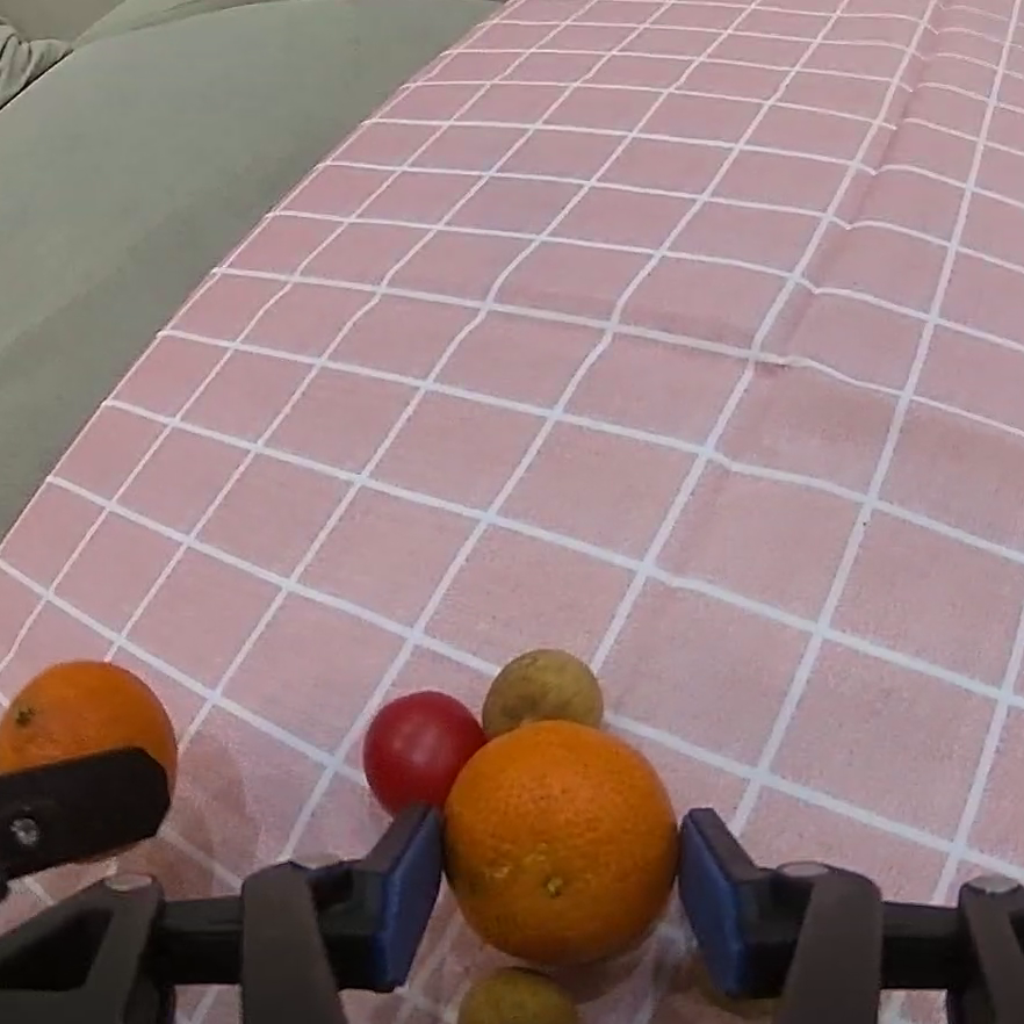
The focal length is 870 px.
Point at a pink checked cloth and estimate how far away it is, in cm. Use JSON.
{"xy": [934, 324], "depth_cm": 23.8}
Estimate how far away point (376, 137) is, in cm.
36.5
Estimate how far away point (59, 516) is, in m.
0.28
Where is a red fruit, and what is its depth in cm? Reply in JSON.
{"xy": [417, 743], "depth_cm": 18.1}
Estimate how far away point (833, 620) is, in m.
0.20
